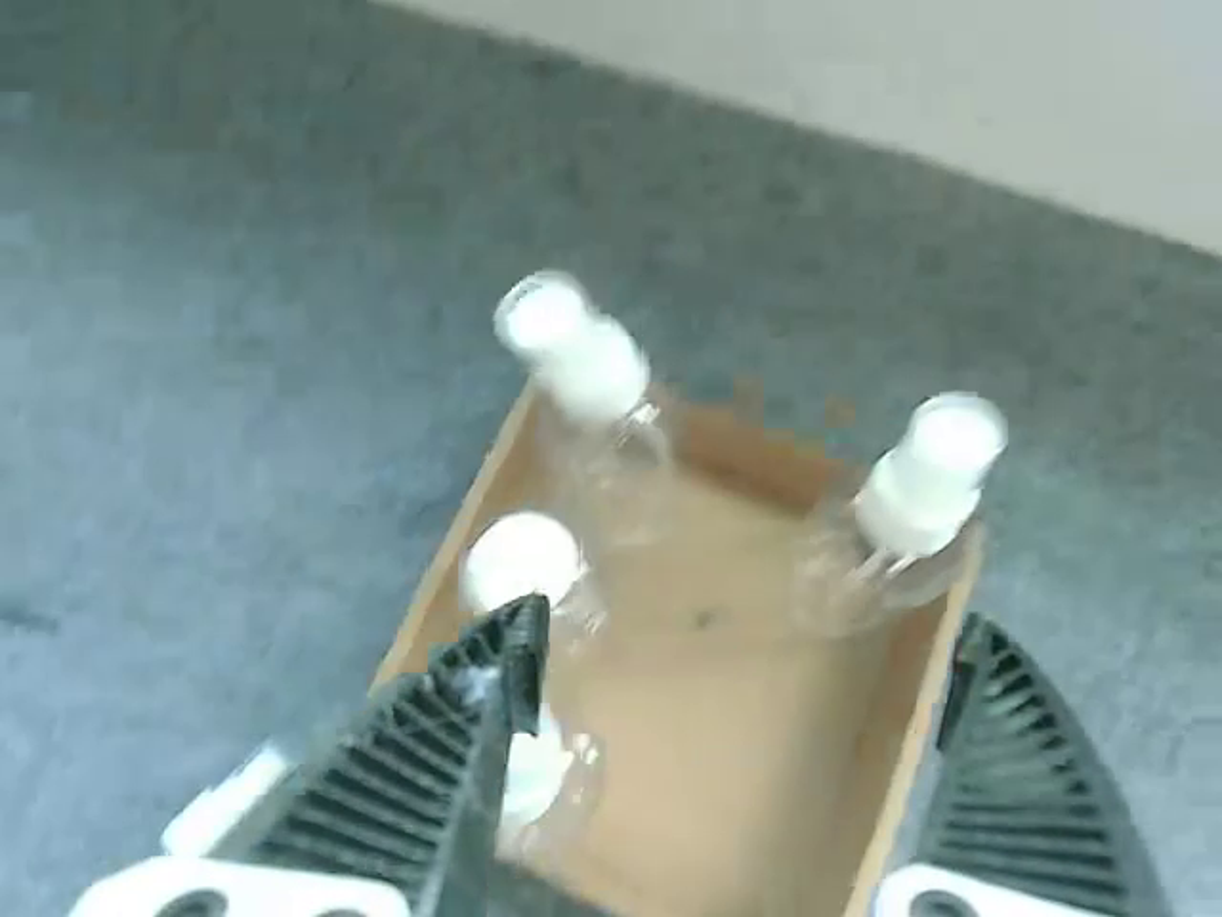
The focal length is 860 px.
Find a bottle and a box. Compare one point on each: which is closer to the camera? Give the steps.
Bottle: pixel (884, 543), depth ≈ 21.2 cm
Box: pixel (766, 746), depth ≈ 28.7 cm
Compare the depths: 21.2 < 28.7
Closer: bottle
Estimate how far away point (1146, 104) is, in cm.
30.3
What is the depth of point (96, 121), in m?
0.385
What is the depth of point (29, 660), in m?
0.302
